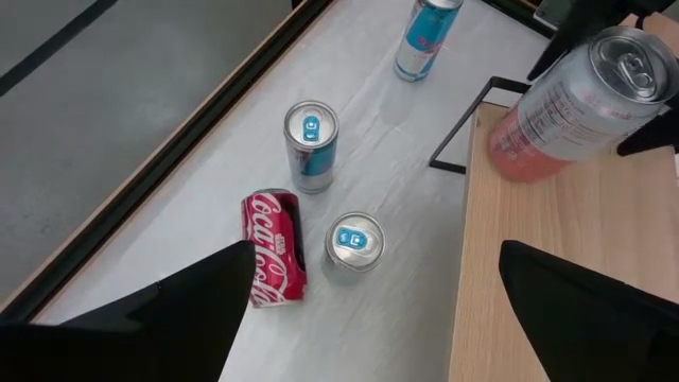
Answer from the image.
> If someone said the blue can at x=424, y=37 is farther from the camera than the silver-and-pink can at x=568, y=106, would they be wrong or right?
right
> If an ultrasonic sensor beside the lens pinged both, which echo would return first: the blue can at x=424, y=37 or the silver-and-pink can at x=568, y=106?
the silver-and-pink can
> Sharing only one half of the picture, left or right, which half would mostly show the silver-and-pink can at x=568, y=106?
right
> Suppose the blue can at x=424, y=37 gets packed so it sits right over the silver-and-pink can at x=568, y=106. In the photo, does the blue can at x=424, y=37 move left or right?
right
